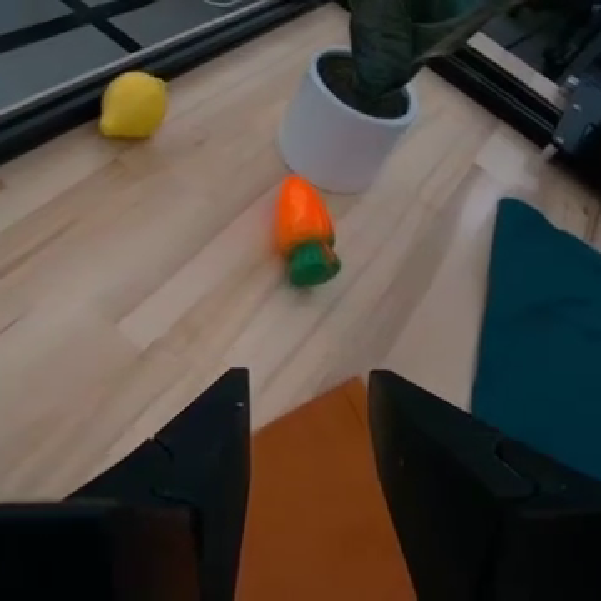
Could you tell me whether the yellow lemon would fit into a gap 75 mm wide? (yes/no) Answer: Yes
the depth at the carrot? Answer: ~373 mm
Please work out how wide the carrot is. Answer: ~39 mm
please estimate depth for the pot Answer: ~412 mm
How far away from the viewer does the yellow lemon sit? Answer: ~381 mm
